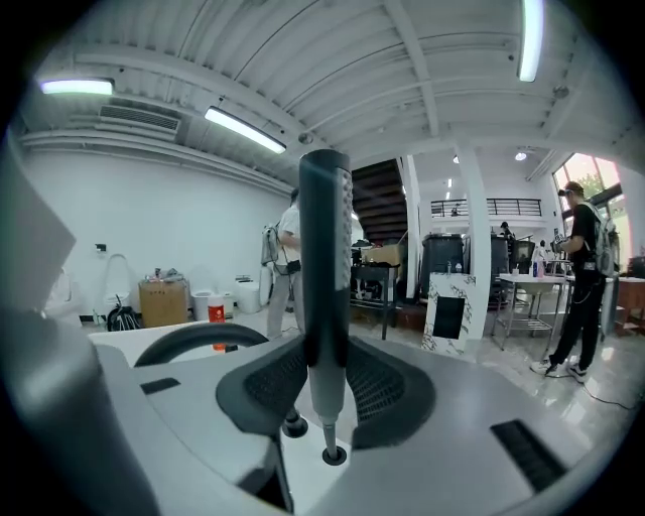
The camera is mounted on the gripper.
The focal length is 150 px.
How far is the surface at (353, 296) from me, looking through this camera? Around 256.1 cm.
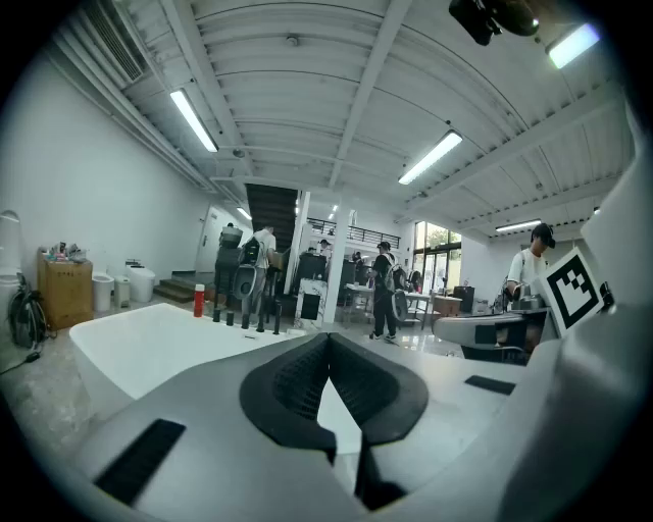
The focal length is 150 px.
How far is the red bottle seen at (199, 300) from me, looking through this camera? Around 92.4 cm.
